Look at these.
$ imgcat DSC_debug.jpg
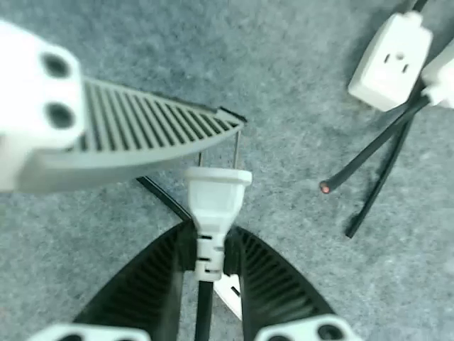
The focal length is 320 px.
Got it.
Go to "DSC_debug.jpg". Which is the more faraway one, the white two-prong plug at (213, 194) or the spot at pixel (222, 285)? the spot at pixel (222, 285)
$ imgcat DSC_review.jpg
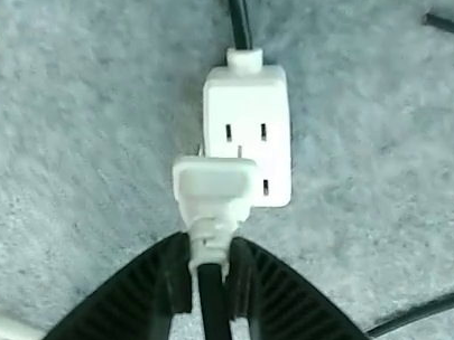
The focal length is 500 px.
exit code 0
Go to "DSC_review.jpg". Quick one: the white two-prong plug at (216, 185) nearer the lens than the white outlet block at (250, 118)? yes
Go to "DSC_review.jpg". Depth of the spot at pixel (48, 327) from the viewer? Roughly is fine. 0.25 meters
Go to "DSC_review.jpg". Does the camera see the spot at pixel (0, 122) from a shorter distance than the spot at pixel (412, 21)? no
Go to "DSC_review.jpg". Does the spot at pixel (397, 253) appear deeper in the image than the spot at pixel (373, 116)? yes
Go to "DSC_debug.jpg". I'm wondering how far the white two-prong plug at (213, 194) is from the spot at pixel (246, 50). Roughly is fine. 0.12 meters
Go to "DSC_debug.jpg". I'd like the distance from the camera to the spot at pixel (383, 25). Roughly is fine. 0.19 meters
